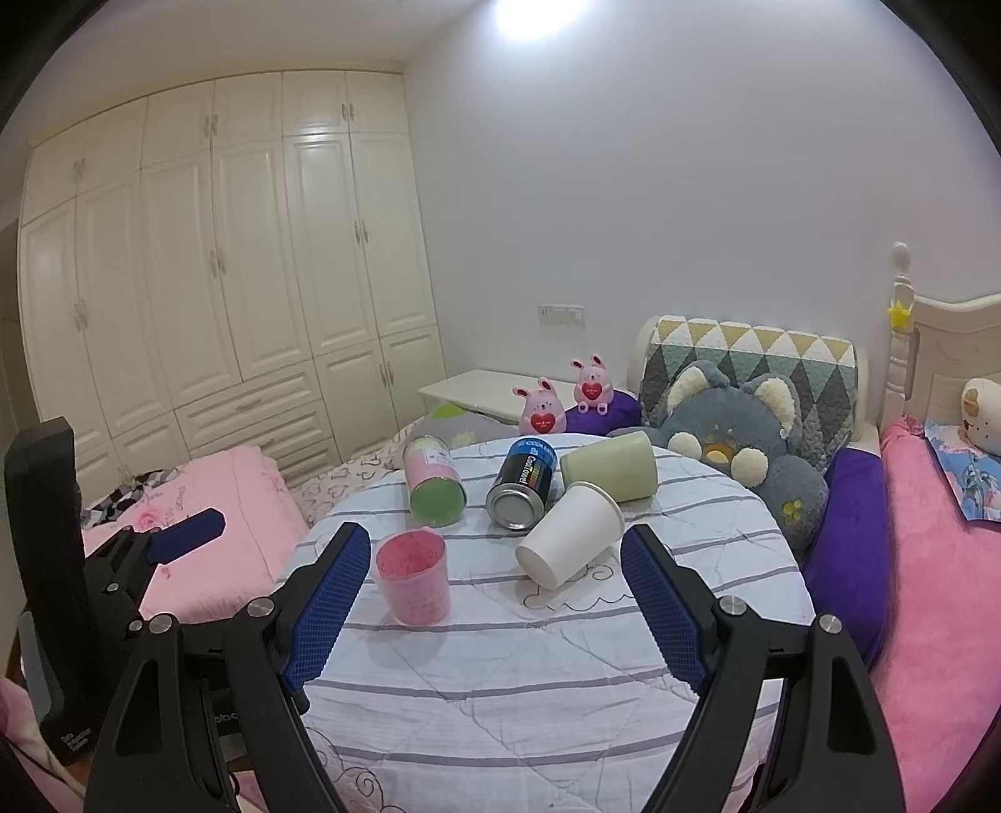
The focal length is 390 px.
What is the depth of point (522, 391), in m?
0.935
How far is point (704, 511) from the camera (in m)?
0.386
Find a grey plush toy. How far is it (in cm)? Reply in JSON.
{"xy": [749, 430], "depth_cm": 78.1}
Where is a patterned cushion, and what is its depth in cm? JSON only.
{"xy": [821, 371], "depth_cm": 73.2}
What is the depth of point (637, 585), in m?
0.102
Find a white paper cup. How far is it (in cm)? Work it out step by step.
Position in the image: (585, 520)
Edges: (530, 577), (610, 497)
Apparent size = √((610 - 530)² + (577 - 497)²) = 113 px
True size ≈ 10.4 cm
Distance = focal length × true size / apparent size = 390 × 10.4 / 113 = 35.9 cm
